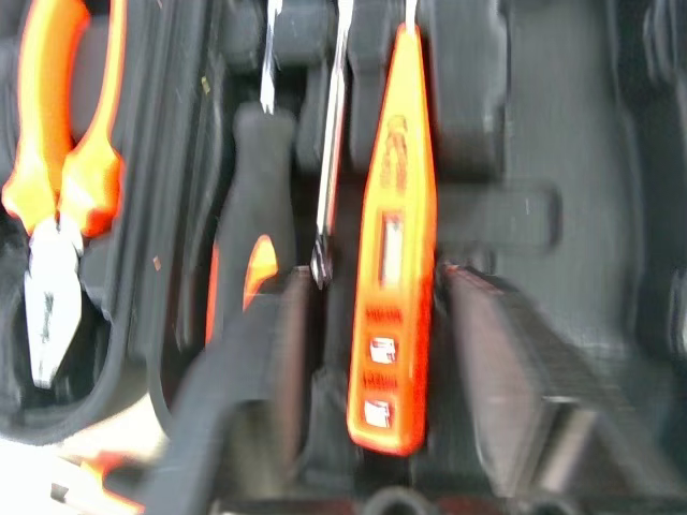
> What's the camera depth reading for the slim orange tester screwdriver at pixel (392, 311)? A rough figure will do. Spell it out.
Ninety-six millimetres.
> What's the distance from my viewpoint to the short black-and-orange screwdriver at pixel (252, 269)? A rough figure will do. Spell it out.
One hundred fourteen millimetres.
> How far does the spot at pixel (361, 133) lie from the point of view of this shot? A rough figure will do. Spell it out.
One hundred eighteen millimetres.
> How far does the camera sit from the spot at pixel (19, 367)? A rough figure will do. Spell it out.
One hundred thirty-three millimetres.
